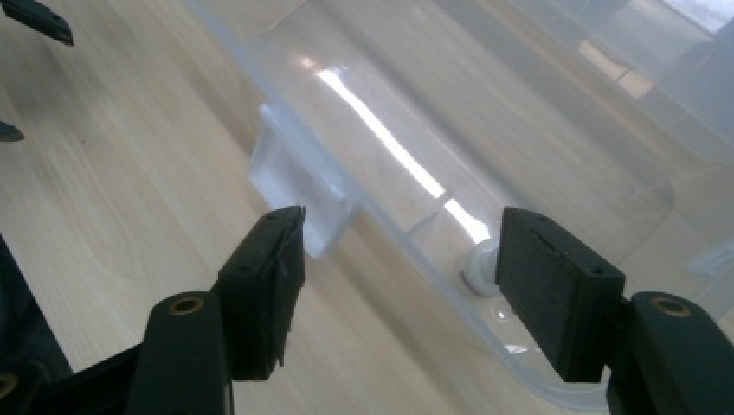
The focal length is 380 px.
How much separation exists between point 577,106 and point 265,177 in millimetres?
224

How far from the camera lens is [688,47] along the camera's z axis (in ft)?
0.903

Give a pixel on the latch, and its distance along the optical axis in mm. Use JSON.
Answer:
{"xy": [295, 177], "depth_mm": 202}

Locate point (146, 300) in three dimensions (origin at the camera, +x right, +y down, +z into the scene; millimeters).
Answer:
(-152, 64, 258)

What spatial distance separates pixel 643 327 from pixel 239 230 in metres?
0.245

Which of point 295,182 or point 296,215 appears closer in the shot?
point 296,215

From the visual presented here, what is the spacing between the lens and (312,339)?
244 millimetres

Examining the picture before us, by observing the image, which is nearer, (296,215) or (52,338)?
(296,215)

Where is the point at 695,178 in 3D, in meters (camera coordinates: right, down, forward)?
(0.221, -0.019, 0.251)

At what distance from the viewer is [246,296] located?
6.9 cm

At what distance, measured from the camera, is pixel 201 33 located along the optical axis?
0.311 meters

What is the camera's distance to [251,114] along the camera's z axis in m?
0.288

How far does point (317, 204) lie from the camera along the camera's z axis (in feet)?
0.644

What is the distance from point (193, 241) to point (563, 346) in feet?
0.826

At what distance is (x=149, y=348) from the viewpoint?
0.184ft

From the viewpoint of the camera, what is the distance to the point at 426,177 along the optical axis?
265 millimetres

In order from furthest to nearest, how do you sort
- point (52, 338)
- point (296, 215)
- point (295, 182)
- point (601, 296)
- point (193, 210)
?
point (52, 338) → point (193, 210) → point (295, 182) → point (296, 215) → point (601, 296)

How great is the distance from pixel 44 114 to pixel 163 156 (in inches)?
4.50
